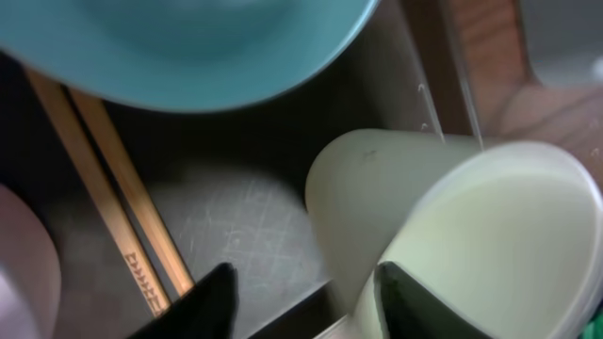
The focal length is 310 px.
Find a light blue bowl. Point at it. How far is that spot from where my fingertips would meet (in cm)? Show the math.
Where the fingertips would meet: pixel (300, 278), depth: about 9.5 cm
Light blue bowl: pixel (176, 56), depth: about 11.5 cm
Ahead = object depth - fingertip depth = 11.5 - 9.5 = 2.0 cm
Right of the fingertips: about -4.7 cm
Down from the fingertips: about -7.7 cm
Straight-line distance = sqrt(ahead^2 + right^2 + down^2) = sqrt(2.0^2 + (-4.7)^2 + (-7.7)^2) = 9.2 cm
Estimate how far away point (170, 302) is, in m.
0.139
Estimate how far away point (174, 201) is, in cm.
13.0
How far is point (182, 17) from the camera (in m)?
0.114
